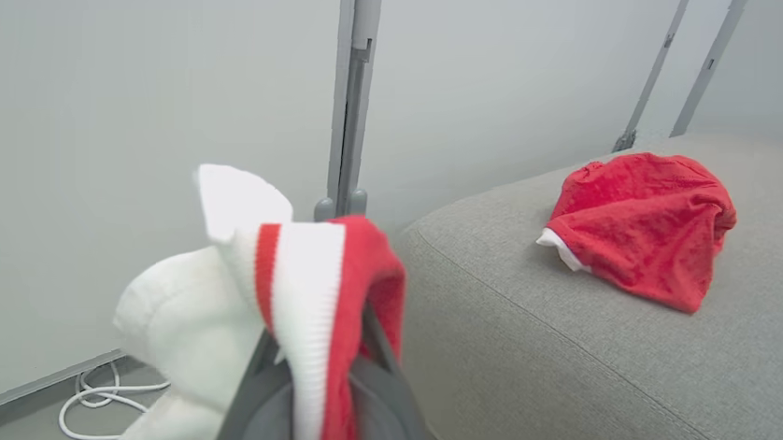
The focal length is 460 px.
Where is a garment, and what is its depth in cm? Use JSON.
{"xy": [640, 223], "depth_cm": 42.3}
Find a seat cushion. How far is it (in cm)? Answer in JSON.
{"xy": [636, 422], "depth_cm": 36.4}
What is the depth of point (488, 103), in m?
0.940
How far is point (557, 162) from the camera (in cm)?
124.6
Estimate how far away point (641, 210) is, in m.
0.423
